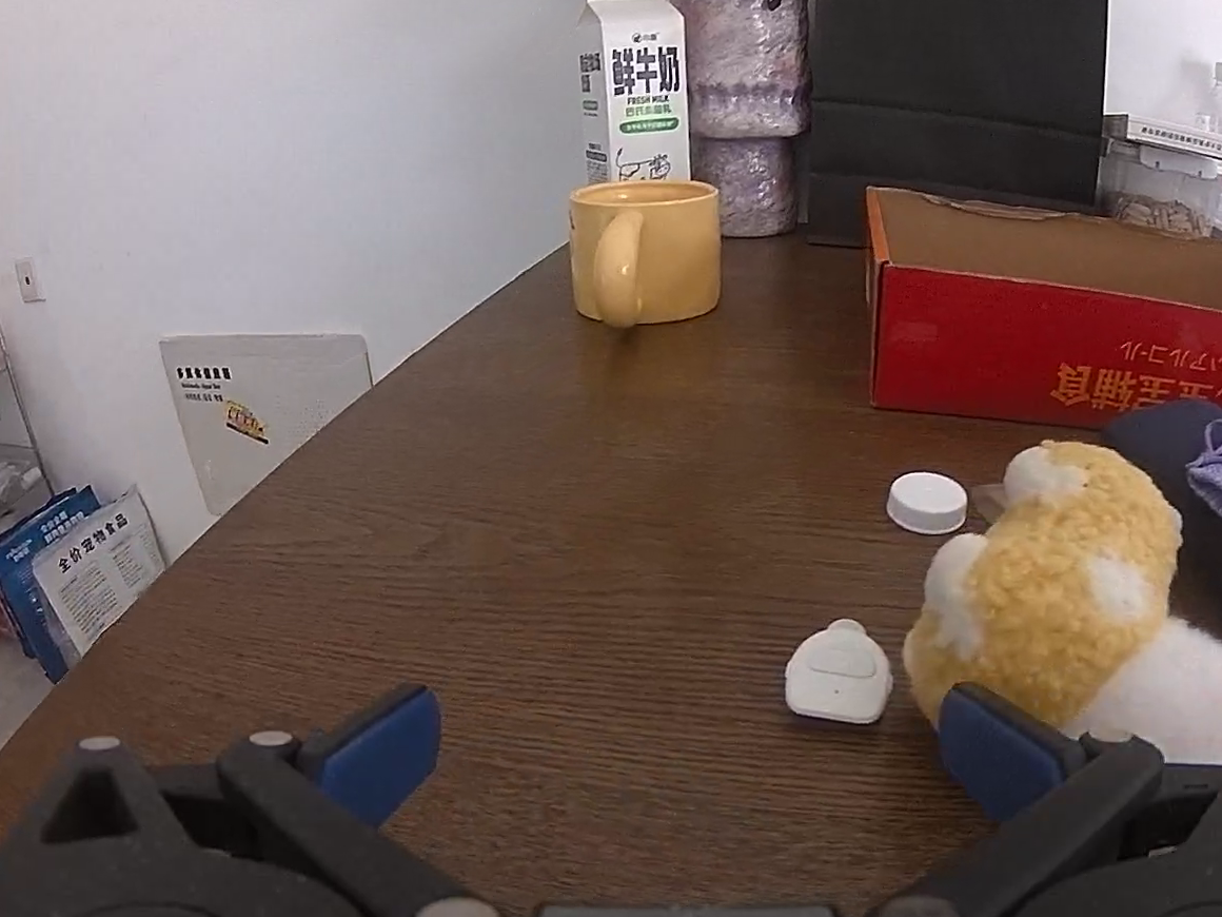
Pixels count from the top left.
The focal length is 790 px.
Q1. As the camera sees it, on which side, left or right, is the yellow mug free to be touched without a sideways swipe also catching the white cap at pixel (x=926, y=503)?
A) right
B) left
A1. B

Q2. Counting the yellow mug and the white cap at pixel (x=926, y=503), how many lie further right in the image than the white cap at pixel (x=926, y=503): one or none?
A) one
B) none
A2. B

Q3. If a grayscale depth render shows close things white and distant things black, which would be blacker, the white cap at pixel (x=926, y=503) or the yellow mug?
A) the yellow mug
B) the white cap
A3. A

